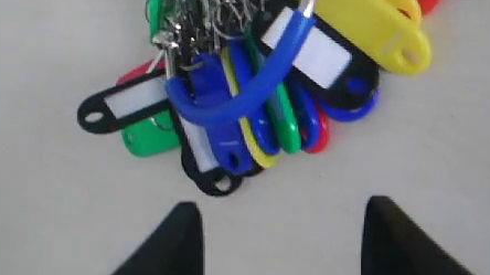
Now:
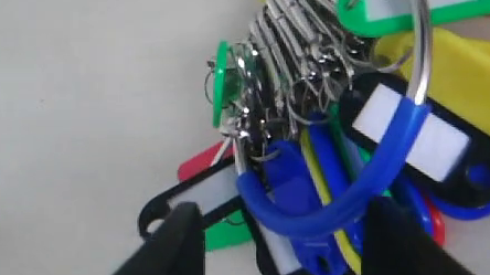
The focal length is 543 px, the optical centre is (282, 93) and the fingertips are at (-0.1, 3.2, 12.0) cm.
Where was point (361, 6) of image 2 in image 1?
out of view
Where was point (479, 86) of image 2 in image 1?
[356, 9]
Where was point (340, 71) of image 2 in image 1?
out of view
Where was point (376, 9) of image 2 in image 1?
out of view
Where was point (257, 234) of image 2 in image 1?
[183, 139]
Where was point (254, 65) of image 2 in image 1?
out of view
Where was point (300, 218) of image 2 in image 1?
[214, 108]
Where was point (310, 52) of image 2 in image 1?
out of view
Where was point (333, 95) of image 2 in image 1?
[250, 16]
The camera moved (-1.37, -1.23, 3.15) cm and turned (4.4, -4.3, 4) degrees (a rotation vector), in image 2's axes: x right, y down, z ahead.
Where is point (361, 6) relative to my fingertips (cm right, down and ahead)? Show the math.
In image 1: out of view, so can't triangulate
Depth ≈ 14.1 cm
Right of the camera = (x - centre x) * depth / focal length = (361 - 282) * 14.1 / 543 = 2.1 cm
Down from the camera = (y - centre y) * depth / focal length = (6 - 93) * 14.1 / 543 = -2.3 cm
From the fingertips = (right, down, depth) - fingertips = (2.1, -2.3, 14.1) - (-0.1, 3.2, 12.0) = (2.2, -5.5, 2.1) cm
Is that point where the fingertips would close? no
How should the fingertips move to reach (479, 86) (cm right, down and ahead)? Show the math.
In image 1: (356, 9)
Lens distortion: small
Without the rotation = (356, 9) rotated by (-4.4, 4.3, -4) degrees = (392, 44)
Disparity in x = 392 - 479 = -87 px
Pixels from centre = 392 - 282 = 110 px
Depth = (focal length * move right - pixels from centre * move ahead) / disparity = (543 * (-1.37) - 110 * 3.15) / (-87) = (-743.91 - 346.5) / (-87) = -1090.41 / (-87) = 12.5 cm
Right of the camera = (x - centre x) * depth / focal length = (479 - 282) * 12.5 / 543 = 4.5 cm
Down from the camera = (y - centre y) * depth / focal length = (86 - 93) * 12.5 / 543 = -0.2 cm
From the fingertips = (right, down, depth) - fingertips = (4.5, -0.2, 12.5) - (-0.1, 3.2, 12.0) = (4.6, -3.4, 0.5) cm
Is that point where the fingertips would close? no
